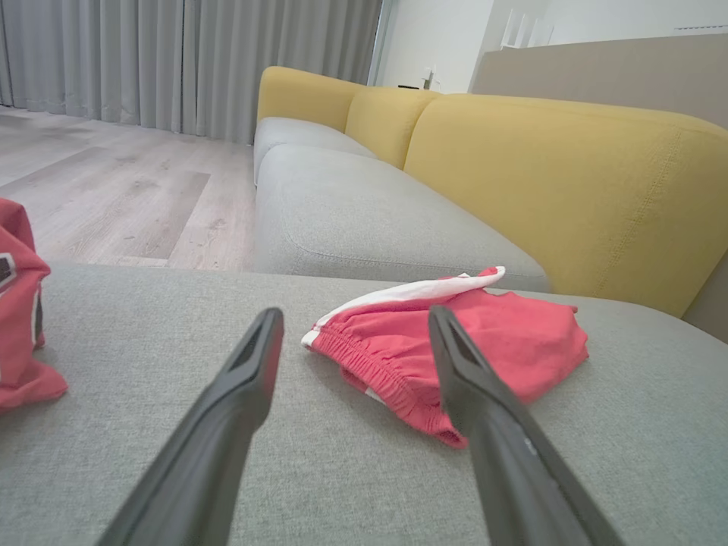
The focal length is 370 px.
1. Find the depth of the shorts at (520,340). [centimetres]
Depth: 27.8 centimetres.
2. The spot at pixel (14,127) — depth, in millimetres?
It's roughly 2256 millimetres from the lens.
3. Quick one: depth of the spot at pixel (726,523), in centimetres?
It's 22.1 centimetres away.
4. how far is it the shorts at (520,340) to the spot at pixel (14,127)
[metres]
About 3.229 metres apart.
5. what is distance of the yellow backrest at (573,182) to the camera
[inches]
31.6 inches or so.
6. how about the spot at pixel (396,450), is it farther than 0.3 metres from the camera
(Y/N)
N.
